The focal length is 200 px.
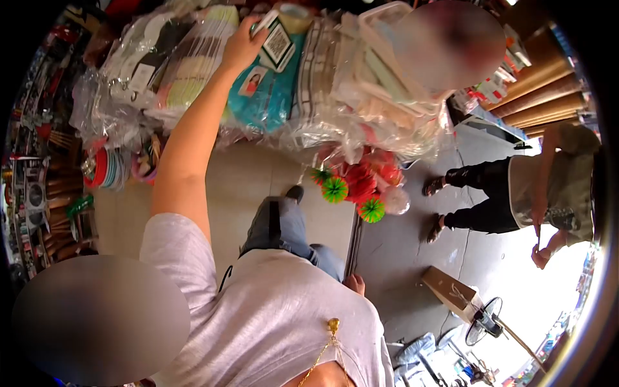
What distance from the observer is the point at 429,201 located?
125.0 centimetres

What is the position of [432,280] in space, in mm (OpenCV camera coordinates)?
(973, 643, 1170)

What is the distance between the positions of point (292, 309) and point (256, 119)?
14.88 inches

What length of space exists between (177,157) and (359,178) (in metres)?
0.56

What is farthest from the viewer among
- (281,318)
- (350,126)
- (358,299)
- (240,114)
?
(350,126)

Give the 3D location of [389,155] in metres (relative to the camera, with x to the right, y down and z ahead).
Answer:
(0.273, -0.128, 0.581)

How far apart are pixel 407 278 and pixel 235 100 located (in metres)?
1.58

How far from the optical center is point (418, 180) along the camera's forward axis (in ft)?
4.10

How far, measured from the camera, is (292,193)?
4.302ft

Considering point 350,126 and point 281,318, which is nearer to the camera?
point 281,318

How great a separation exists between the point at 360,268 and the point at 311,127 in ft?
3.85

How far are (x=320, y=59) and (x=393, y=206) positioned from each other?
459mm

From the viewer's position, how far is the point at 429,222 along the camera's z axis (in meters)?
1.26

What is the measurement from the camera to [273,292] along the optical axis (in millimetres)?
199

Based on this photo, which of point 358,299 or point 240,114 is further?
point 240,114

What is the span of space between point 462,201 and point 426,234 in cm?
46.9

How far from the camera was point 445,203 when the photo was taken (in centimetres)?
125.1

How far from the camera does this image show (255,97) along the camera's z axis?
0.39 meters

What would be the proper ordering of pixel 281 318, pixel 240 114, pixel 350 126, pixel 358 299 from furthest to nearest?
pixel 350 126
pixel 240 114
pixel 358 299
pixel 281 318

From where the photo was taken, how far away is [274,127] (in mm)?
442

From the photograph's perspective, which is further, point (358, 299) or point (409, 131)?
point (409, 131)

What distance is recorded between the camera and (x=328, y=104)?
16.83 inches

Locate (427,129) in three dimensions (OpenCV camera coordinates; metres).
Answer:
(0.323, -0.173, 0.425)
